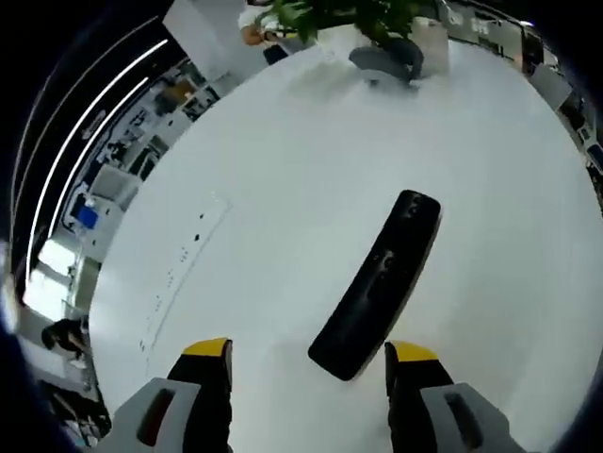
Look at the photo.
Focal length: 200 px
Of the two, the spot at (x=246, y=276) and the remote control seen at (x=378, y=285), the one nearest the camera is the remote control seen at (x=378, y=285).
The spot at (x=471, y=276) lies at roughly 11.9 centimetres from the camera.
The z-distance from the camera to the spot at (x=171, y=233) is 28.0 centimetres.
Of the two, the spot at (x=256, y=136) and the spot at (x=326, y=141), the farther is the spot at (x=256, y=136).
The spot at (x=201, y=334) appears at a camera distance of 17.9 centimetres.
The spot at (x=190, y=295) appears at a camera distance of 20.6 centimetres.
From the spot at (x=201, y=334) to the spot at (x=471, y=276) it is 26.7 centimetres.
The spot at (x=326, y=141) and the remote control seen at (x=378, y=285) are 19.5 centimetres apart.
